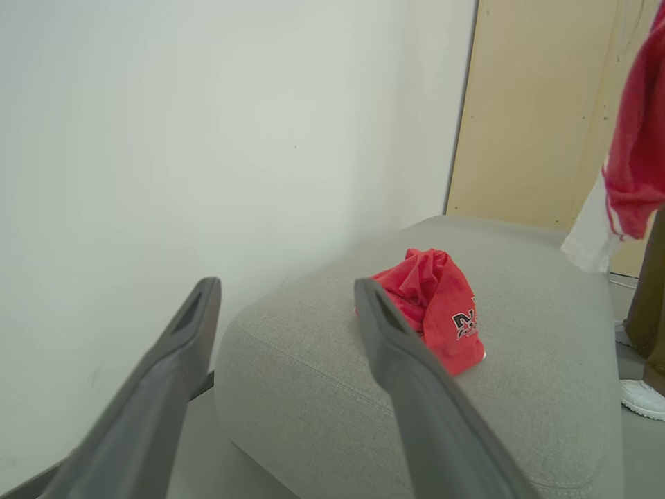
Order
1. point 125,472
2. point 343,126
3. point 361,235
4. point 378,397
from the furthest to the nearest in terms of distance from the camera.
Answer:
1. point 361,235
2. point 343,126
3. point 378,397
4. point 125,472

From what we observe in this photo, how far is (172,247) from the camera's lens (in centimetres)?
70.9

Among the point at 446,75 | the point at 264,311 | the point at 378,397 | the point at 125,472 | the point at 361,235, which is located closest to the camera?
the point at 125,472

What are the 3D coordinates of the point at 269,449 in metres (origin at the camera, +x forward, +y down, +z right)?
(0.523, 0.326, -0.101)

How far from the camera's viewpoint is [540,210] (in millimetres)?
1844

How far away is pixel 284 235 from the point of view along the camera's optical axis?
994 millimetres

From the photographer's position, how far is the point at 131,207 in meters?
0.62

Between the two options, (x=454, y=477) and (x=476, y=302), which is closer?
(x=454, y=477)

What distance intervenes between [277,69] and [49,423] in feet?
3.04

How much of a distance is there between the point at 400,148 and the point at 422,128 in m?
0.23

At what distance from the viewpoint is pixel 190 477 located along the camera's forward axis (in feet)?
2.10

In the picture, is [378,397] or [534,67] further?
[534,67]

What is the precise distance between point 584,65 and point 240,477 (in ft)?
6.80

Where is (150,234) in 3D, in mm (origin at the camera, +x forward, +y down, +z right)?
(664, -32, -377)

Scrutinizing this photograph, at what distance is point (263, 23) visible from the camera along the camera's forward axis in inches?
30.61

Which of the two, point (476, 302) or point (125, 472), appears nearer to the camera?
point (125, 472)

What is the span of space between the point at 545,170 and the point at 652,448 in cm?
137.4

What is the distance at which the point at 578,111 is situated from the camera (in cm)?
166.2

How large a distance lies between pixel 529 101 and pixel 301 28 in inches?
53.37

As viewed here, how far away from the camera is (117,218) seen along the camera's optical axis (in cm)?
60.5

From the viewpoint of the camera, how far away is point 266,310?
59.3cm

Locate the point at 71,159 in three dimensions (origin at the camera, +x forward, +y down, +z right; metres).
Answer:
(0.526, -0.156, -0.442)

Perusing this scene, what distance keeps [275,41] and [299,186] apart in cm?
36.9
